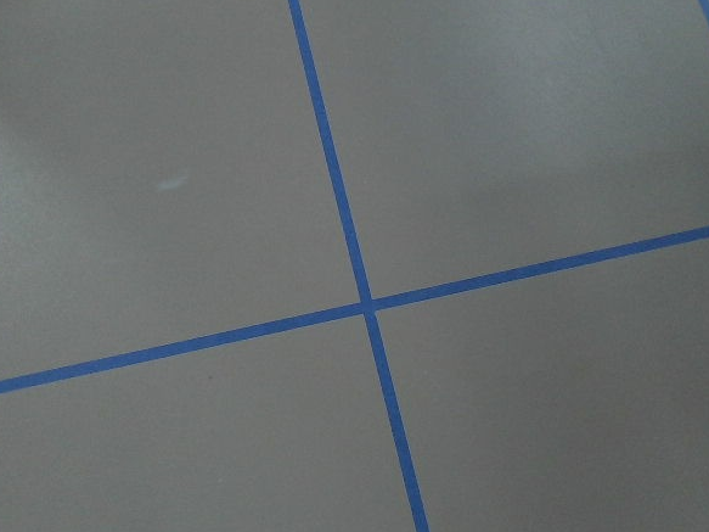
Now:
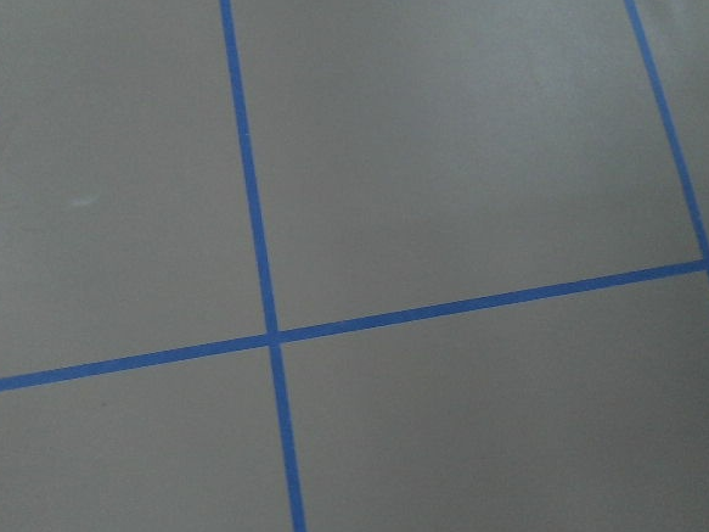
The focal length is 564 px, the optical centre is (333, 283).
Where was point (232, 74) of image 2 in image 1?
[307, 56]
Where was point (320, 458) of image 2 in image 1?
[423, 420]
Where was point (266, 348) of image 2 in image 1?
[362, 316]
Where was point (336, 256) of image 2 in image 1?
[422, 223]
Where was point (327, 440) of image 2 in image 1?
[429, 402]
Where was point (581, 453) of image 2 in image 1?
[682, 404]
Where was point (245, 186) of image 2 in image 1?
[328, 162]
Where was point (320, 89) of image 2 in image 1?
[393, 64]
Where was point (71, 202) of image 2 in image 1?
[162, 186]
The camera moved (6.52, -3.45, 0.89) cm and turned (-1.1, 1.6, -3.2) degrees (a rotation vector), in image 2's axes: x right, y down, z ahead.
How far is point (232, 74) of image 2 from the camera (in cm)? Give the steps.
In image 1: (307, 56)
Lens distortion: small
With the camera's turn undone = (307, 56) rotated by (1.1, -1.6, 3.2) degrees = (304, 41)
Parallax in x = 304 - 232 = 72 px
Pixels from centre = 304 - 333 = -29 px
Depth = (focal length · move right - pixels from centre · move ahead) / parallax = (564 · 6.52 - (-29) · 0.89) / 72 = (3677.28 - (-25.81)) / 72 = 3703.09 / 72 = 51.4 cm
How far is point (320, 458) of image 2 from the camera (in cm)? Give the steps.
In image 1: (423, 420)
Lens distortion: small
With the camera's turn undone = (423, 420) rotated by (1.1, -1.6, 3.2) degrees = (399, 412)
Parallax in x = 399 - 320 = 79 px
Pixels from centre = 399 - 333 = 66 px
Depth = (focal length · move right - pixels from centre · move ahead) / parallax = (564 · 6.52 - 66 · 0.89) / 79 = (3677.28 - 58.74) / 79 = 3618.54 / 79 = 45.8 cm
